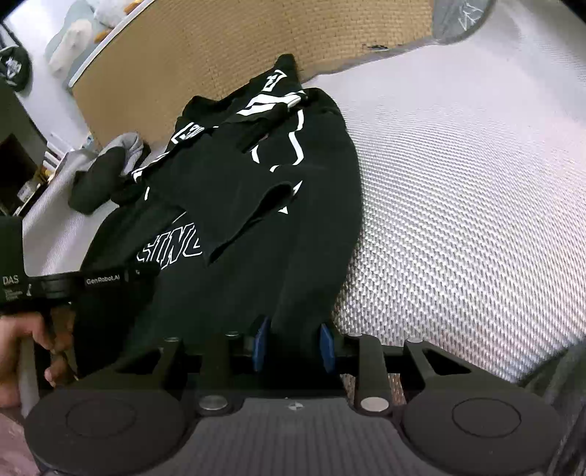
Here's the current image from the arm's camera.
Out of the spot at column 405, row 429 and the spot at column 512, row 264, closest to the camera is the spot at column 405, row 429.
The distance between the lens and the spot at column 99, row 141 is 67.2 cm.
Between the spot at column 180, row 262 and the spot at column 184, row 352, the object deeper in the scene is the spot at column 180, row 262.
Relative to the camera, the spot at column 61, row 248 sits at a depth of 57.6 cm.
